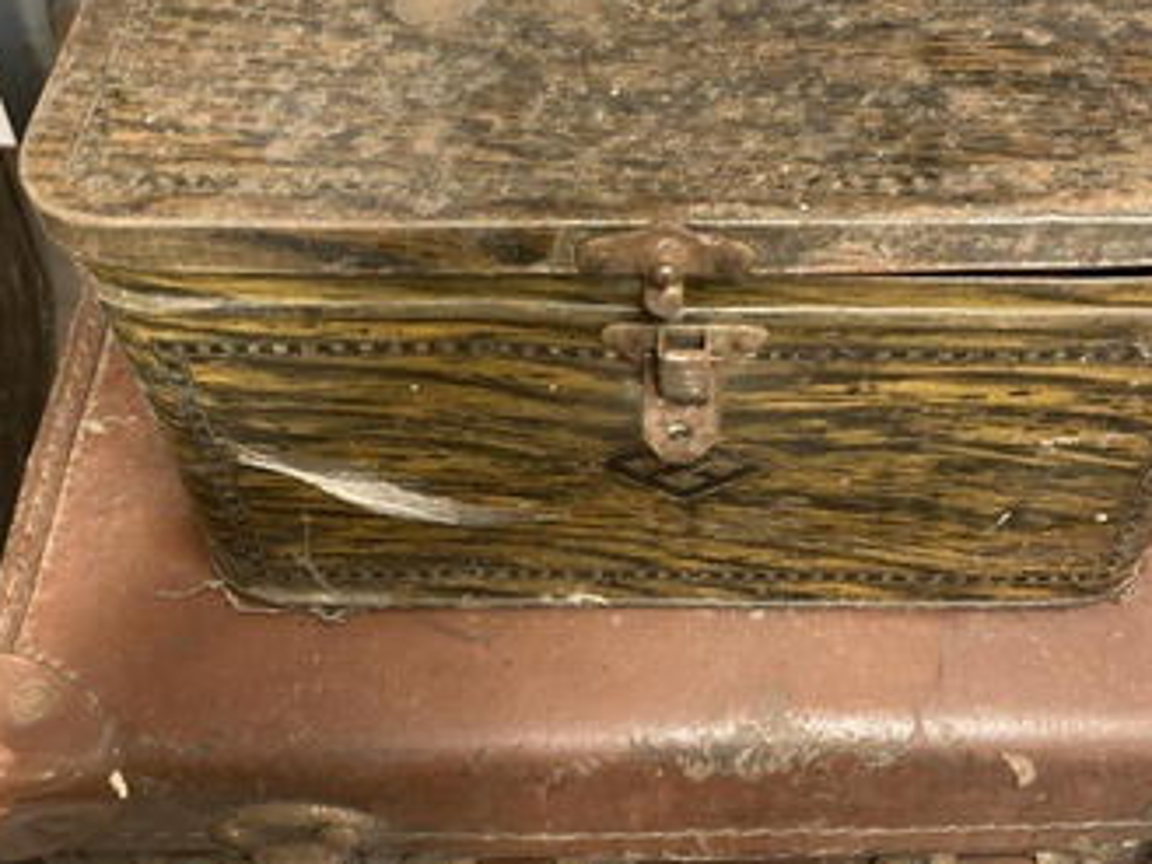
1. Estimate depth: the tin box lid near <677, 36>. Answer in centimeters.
The z-distance from the camera to the tin box lid near <677, 36> is 48.8cm.
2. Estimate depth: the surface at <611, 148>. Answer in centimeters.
The z-distance from the camera to the surface at <611, 148> is 46.6cm.
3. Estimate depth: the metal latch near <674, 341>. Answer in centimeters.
The z-distance from the camera to the metal latch near <674, 341> is 46.7cm.
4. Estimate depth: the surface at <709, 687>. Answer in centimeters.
The z-distance from the camera to the surface at <709, 687> is 52.9cm.
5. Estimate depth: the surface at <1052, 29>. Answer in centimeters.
The z-distance from the camera to the surface at <1052, 29> is 48.6cm.
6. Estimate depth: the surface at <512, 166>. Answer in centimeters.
The z-distance from the camera to the surface at <512, 166> is 46.4cm.
